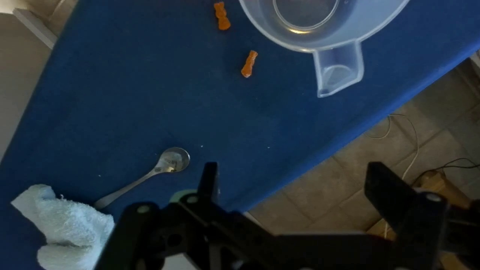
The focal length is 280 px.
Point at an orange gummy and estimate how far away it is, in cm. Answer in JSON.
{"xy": [252, 55], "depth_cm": 32.4}
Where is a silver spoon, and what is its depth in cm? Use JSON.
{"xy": [174, 160], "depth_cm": 37.6}
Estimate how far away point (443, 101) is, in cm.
130.1
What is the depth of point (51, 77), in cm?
35.0
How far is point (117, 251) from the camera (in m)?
0.086
